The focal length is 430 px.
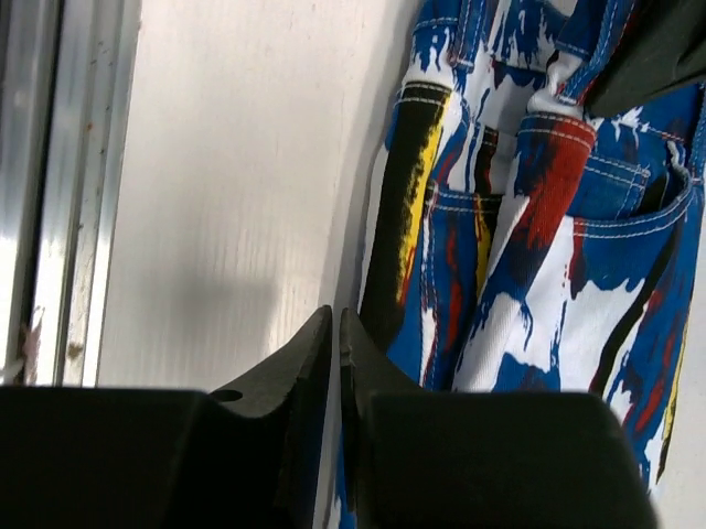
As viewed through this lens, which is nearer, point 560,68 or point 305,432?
point 305,432

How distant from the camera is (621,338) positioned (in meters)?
0.237

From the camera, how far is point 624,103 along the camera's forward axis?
187mm

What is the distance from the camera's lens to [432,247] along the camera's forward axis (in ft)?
0.676

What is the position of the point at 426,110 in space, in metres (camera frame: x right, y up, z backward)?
(0.033, 0.071, -0.191)

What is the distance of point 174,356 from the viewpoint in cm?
17.8

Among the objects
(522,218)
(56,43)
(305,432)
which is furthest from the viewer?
(522,218)

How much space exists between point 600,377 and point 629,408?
2.5 cm

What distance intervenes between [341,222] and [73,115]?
11.4cm

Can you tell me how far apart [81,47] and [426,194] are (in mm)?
146

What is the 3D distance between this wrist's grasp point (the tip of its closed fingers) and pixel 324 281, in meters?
0.056

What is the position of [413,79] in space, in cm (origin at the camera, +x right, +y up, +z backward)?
(2.7, 8.6, -19.3)

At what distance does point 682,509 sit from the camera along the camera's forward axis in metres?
0.351

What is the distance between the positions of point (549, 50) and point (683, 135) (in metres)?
0.088

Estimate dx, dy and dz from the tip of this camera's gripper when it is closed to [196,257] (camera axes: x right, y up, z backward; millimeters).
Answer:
(-58, 22, -30)

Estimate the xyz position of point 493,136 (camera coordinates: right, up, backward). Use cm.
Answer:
(7.5, 7.2, -22.9)

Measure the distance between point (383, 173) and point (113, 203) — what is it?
0.364 feet

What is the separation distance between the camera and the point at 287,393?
0.256 feet

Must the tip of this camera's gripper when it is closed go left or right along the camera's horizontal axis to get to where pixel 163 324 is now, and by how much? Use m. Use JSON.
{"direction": "left", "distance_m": 0.070}

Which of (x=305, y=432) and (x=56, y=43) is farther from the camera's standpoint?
(x=56, y=43)

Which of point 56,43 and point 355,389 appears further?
point 56,43

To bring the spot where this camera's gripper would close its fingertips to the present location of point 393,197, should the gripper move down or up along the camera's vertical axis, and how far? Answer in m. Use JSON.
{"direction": "up", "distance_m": 0.048}

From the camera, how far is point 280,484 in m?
0.059

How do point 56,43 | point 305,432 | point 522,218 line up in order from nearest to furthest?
point 305,432, point 56,43, point 522,218

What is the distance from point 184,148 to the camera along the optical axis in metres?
0.175

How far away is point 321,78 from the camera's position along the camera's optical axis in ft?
0.649

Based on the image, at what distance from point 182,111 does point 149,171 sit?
28 mm
